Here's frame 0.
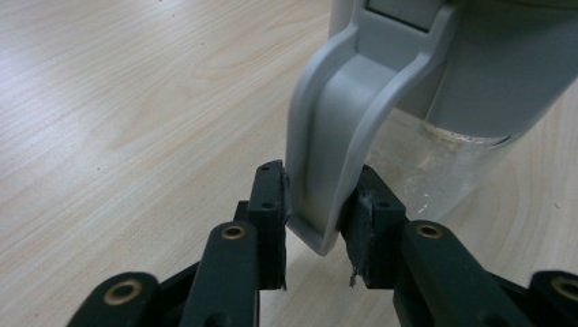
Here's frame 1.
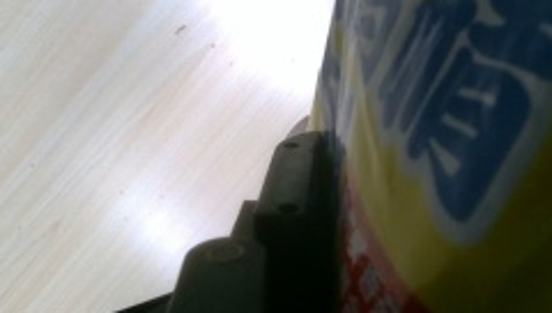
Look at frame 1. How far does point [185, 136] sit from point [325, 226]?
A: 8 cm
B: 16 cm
B
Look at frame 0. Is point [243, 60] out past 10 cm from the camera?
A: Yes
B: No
A
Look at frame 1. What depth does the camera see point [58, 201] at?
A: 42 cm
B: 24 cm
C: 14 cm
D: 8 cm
B
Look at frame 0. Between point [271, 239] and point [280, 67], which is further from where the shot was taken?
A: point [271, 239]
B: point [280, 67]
B
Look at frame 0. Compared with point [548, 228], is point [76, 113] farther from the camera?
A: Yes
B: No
A
